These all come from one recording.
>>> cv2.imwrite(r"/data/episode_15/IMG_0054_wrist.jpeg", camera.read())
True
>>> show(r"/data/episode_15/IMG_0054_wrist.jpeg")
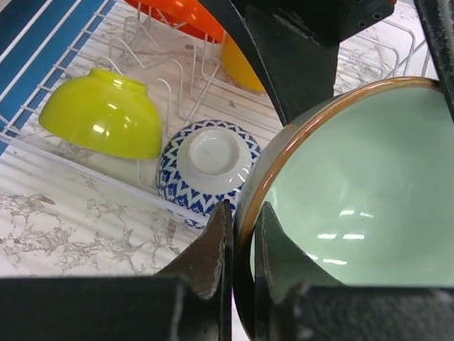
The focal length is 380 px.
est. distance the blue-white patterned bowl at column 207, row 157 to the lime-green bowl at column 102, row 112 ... 97 mm
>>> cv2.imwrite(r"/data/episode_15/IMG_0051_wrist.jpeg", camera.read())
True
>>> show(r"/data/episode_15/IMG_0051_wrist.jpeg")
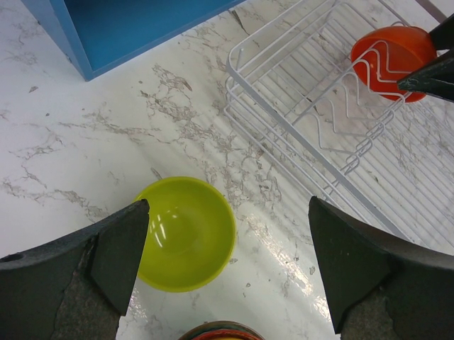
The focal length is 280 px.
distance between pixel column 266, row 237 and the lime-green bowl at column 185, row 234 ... 102 mm
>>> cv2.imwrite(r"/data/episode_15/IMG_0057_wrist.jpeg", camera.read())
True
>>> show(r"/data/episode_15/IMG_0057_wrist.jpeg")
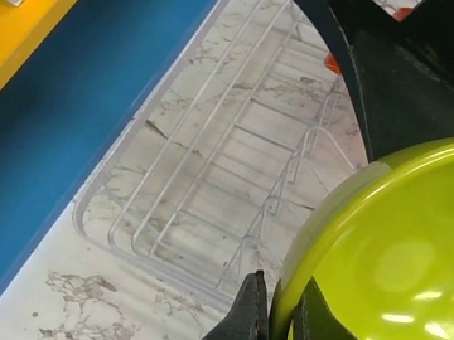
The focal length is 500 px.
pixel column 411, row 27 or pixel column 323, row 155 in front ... Pixel column 411, row 27
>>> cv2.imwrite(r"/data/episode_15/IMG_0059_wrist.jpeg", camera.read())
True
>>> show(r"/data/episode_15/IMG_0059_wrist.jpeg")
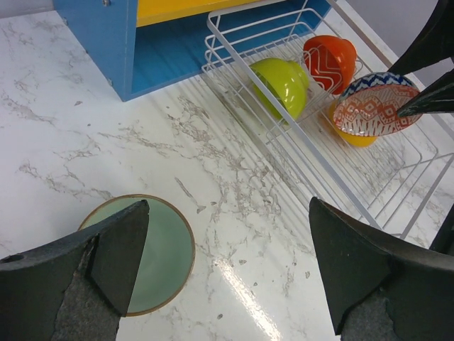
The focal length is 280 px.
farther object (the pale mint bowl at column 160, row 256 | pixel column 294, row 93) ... Pixel column 294, row 93
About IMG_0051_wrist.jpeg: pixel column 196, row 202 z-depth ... 312 mm
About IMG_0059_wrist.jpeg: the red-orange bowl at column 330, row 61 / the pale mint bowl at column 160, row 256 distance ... 415 mm
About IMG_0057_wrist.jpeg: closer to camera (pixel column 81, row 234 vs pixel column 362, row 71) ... Pixel column 362, row 71
